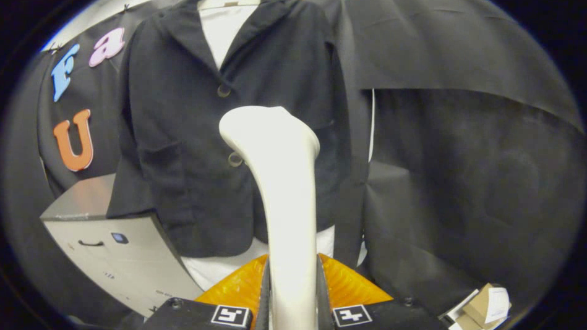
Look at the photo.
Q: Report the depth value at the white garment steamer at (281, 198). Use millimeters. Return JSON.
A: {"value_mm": 125}
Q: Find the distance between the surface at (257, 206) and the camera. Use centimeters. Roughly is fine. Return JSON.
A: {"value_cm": 33}
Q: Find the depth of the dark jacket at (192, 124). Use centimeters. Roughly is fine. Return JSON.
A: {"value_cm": 27}
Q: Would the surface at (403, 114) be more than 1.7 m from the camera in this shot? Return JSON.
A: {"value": false}
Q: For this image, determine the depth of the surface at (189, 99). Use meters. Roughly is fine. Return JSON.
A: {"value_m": 0.26}
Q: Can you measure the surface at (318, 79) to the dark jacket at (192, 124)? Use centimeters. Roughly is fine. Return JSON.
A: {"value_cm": 23}
